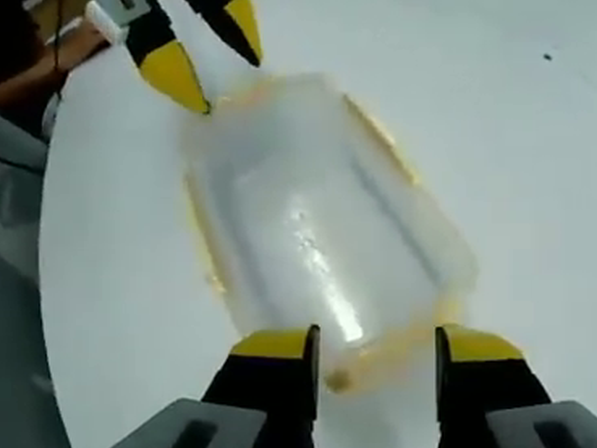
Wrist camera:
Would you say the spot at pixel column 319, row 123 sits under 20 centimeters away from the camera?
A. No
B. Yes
A.
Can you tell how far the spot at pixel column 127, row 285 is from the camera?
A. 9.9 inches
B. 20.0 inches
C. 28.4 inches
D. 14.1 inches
A.
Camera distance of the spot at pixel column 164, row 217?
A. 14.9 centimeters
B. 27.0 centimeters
B.
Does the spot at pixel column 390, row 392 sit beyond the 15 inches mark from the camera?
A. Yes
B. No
B.
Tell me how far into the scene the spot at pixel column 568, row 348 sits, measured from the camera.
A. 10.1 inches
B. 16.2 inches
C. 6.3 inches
C.
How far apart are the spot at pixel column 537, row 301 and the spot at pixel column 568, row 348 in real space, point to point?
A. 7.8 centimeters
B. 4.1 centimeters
B.
